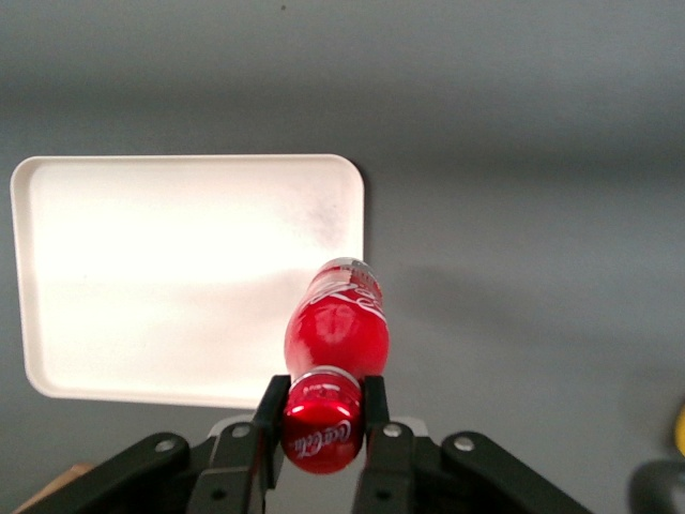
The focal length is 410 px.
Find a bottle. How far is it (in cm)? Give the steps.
Location: (336, 332)
Opposite edges: (287, 364), (383, 367)
Span in pixels = sqrt((383 - 287)^2 + (367 - 364)^2) = 96 px
Physical span: about 4.1 cm
Depth = focal length * physical span / span in pixels = 410 * 4.1 / 96 = 17.5 cm
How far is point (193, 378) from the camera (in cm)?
44.6
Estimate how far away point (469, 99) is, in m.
0.395
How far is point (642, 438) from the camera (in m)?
0.425
